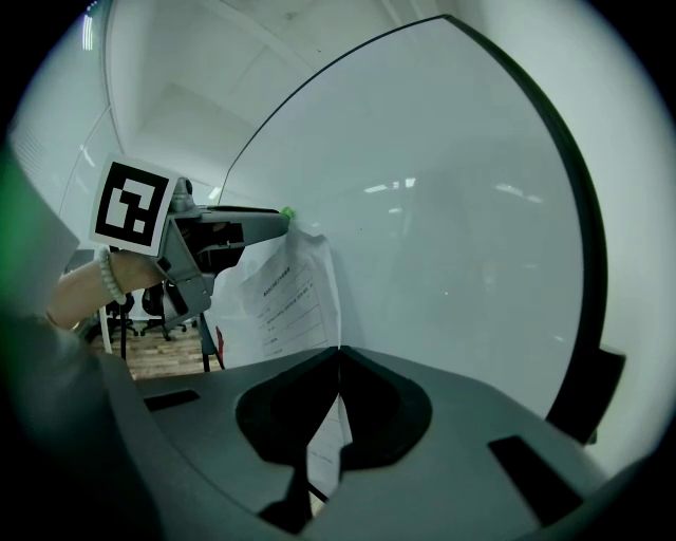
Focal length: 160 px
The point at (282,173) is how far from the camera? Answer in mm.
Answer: 243 mm
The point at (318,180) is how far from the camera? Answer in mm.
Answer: 175 mm
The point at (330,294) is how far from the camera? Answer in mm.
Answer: 140 mm
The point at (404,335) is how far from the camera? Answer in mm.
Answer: 94 mm
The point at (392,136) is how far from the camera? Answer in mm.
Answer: 118 mm
